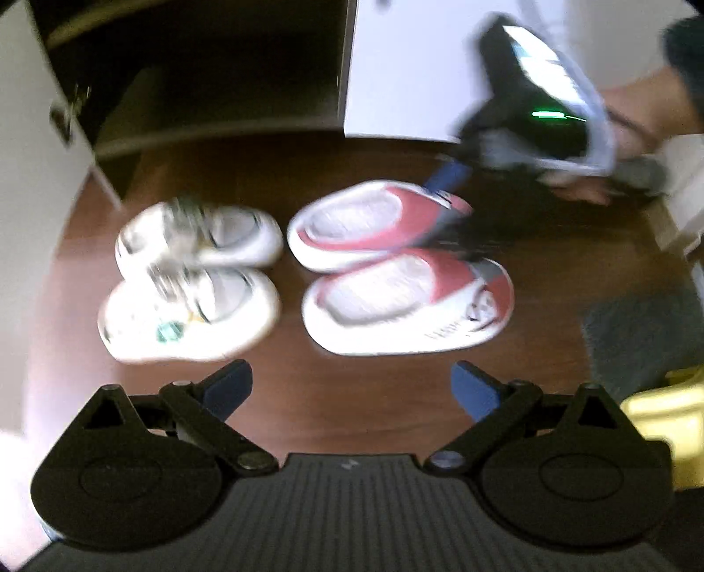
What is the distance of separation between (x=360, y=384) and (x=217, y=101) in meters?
0.41

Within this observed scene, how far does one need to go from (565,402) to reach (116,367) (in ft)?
1.51

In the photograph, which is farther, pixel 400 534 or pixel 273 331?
pixel 273 331

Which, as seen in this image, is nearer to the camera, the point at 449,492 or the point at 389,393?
the point at 449,492

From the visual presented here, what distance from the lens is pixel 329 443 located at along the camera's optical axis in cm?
34.1

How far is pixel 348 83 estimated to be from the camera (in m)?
0.33

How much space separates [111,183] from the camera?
40.7 centimetres

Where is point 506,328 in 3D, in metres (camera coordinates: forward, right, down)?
(0.424, 0.211, 0.053)

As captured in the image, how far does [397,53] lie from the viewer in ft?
0.97

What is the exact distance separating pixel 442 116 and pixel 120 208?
517mm

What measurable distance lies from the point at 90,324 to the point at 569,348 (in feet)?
2.33

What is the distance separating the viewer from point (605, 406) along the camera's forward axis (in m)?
0.07

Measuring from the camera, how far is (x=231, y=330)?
0.33 meters

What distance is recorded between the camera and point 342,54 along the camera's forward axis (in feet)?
1.01

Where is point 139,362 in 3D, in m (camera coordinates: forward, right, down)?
(0.345, -0.275, 0.091)

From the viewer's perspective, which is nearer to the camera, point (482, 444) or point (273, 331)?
point (482, 444)

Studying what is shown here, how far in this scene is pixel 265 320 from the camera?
1.126 ft

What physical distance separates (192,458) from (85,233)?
56.4cm

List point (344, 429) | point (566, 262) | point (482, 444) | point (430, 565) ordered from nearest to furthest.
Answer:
point (430, 565) → point (482, 444) → point (344, 429) → point (566, 262)

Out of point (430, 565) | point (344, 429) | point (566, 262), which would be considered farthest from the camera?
point (566, 262)

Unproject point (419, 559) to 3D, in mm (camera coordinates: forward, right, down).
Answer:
(36, 9, 40)

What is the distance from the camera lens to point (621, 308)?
18.08 inches

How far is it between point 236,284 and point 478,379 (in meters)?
0.28
